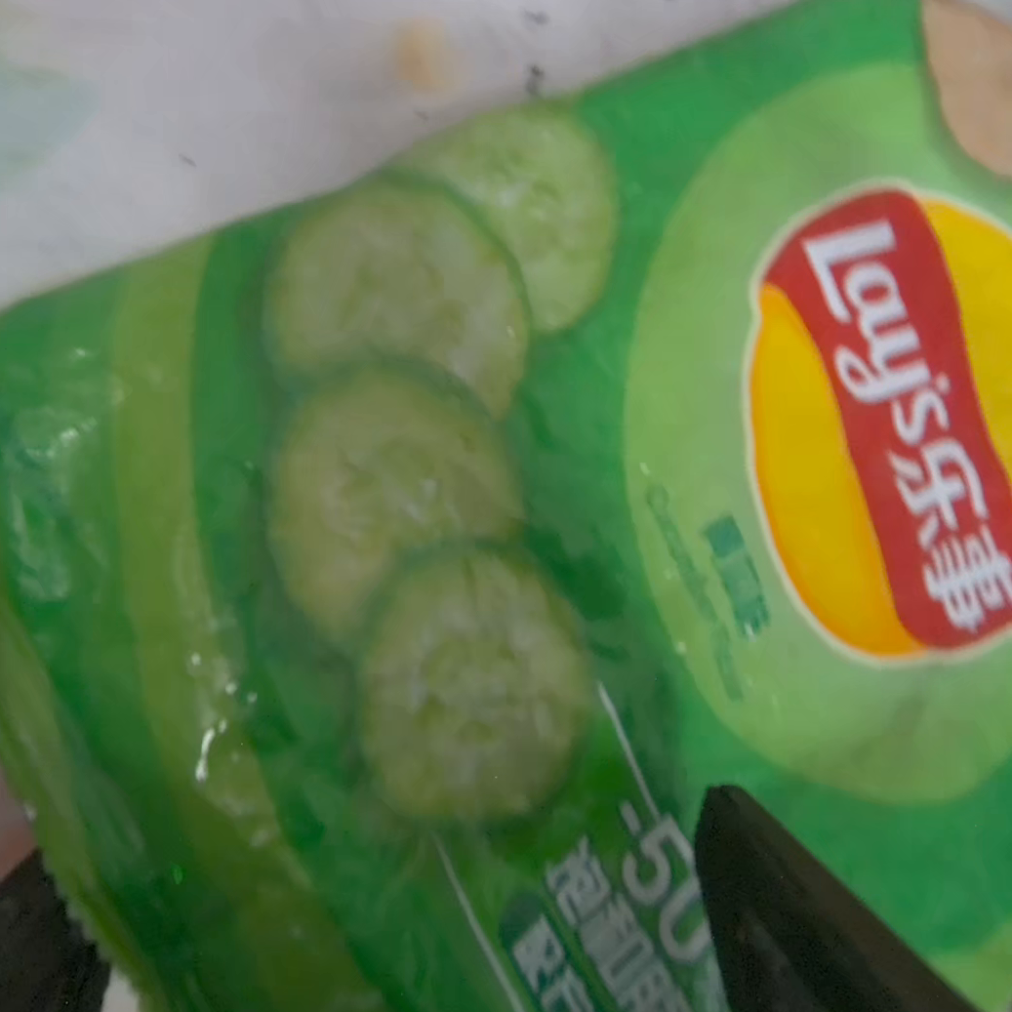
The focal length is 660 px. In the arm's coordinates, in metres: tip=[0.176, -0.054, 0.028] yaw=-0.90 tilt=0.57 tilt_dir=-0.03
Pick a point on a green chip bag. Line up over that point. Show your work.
Green chip bag: at (623, 464)
Going straight down, the gripper lands at: (424, 831)
Error right in the picture ≈ 0.021 m
Error up in the picture ≈ 0.049 m
Picture right, in the arm's axes = (cos(yaw), sin(yaw)) = (cos(-0.90), sin(-0.90)) = (0.622, -0.783)
Picture up, in the arm's axes = (-sin(yaw), cos(yaw)) = (0.783, 0.622)
Move = error right × picture right + error up × picture up = 0.021 × (0.622, -0.783) + 0.049 × (0.783, 0.622) = (0.051, 0.014) m
Goal = tip + move = (0.176, -0.054) + (0.051, 0.014) = (0.227, -0.040) m
Distance to move = √(0.051² + 0.014²) = 0.053 m
Lined up to begin with (within 0.02 m)? 0.053 ≥ 0.02, so no
